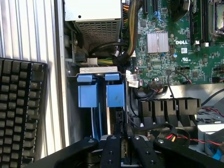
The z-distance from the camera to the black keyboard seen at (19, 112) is 0.289 m.
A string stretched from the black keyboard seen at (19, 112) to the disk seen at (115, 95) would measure 0.240 m.
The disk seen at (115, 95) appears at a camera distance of 0.163 m.
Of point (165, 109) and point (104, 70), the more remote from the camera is point (165, 109).
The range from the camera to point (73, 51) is 0.172 m.
